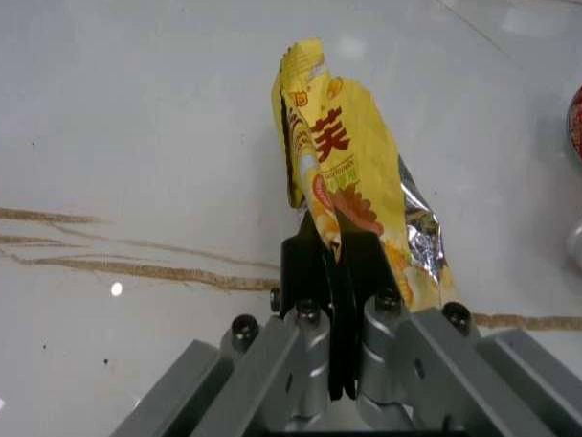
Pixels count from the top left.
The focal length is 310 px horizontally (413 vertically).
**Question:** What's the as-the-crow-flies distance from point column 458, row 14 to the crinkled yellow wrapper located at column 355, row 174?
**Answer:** Measured in 3D, the distance from point column 458, row 14 to the crinkled yellow wrapper located at column 355, row 174 is 22.3 cm.

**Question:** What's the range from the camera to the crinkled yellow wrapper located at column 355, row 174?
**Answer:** The range from the camera to the crinkled yellow wrapper located at column 355, row 174 is 13.4 cm.

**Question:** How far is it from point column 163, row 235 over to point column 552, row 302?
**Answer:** The 3D distance between point column 163, row 235 and point column 552, row 302 comes to 17.6 cm.

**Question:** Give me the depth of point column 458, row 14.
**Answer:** From the viewpoint of this photo, point column 458, row 14 is 27.6 cm away.

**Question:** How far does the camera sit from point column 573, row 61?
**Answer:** Point column 573, row 61 is at a depth of 24.3 cm.

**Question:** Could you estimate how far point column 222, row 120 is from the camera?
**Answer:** In this image, the depth of point column 222, row 120 is roughly 18.7 cm.

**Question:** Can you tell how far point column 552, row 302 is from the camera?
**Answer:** The scene depth at point column 552, row 302 is 13.5 cm.

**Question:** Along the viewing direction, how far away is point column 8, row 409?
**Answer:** By my estimate, point column 8, row 409 is 10.5 cm from the camera.

